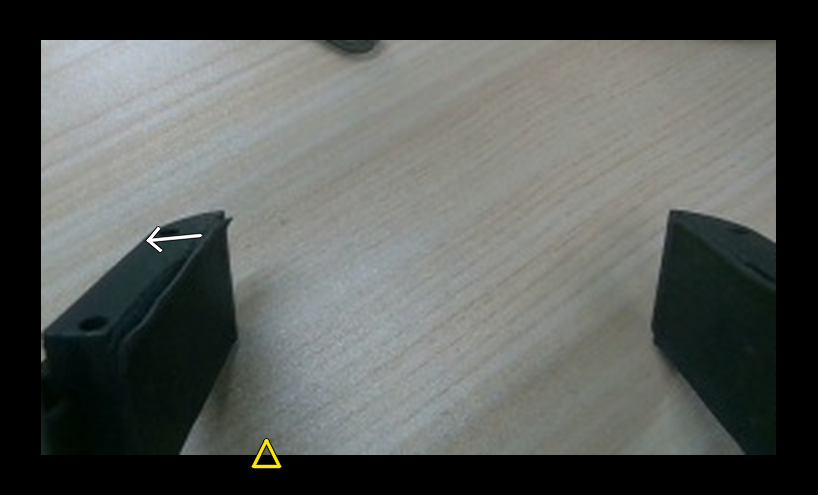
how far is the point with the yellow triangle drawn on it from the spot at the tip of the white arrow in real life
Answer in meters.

0.043 m

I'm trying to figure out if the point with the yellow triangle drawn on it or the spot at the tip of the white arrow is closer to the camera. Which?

the spot at the tip of the white arrow

